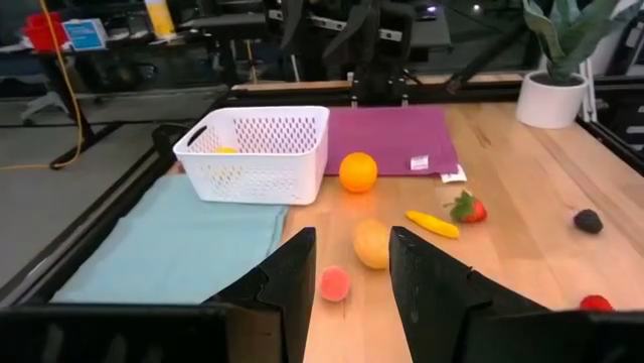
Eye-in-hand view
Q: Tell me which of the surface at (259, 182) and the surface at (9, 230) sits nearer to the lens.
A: surface at (259, 182)
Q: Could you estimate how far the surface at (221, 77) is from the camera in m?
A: 3.42
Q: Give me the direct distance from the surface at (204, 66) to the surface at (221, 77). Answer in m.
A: 0.22
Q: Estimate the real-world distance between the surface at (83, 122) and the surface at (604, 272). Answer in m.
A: 2.90
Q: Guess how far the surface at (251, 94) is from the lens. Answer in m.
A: 0.79
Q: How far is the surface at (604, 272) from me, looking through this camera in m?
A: 0.32
